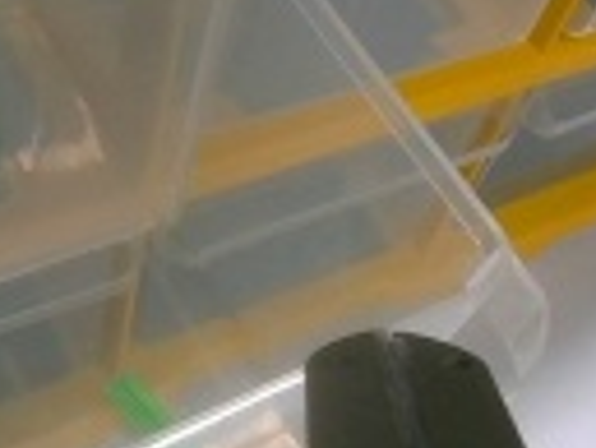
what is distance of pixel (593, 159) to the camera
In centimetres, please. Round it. 39 centimetres
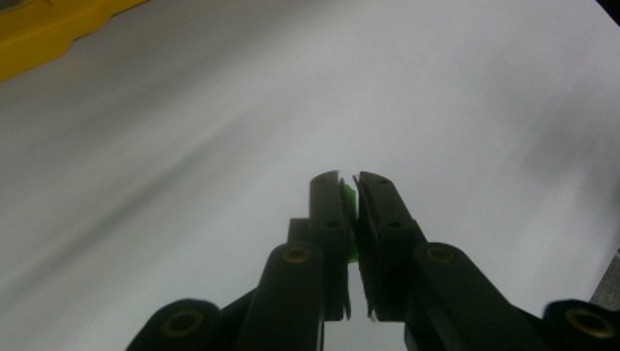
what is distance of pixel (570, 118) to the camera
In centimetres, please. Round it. 30 centimetres
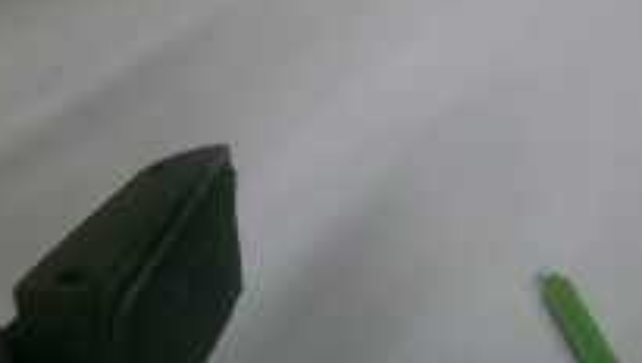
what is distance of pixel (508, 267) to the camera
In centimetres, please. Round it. 15 centimetres
